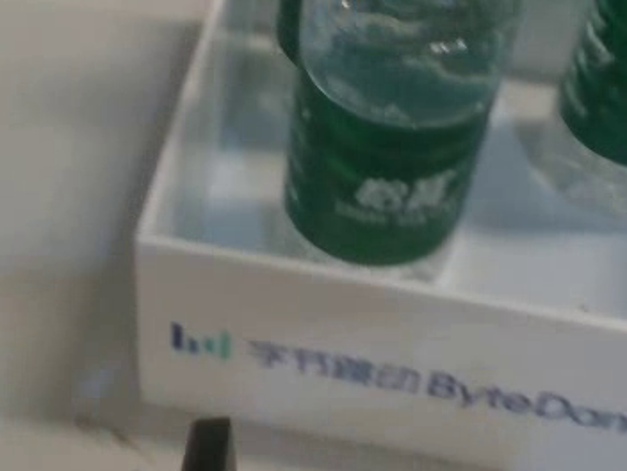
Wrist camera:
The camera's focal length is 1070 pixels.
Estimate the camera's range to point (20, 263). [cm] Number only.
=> 37.4
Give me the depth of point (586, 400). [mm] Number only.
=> 308
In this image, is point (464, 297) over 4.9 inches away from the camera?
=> yes
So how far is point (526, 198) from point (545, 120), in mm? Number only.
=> 47
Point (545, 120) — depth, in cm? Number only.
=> 45.1
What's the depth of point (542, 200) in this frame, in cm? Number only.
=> 42.0
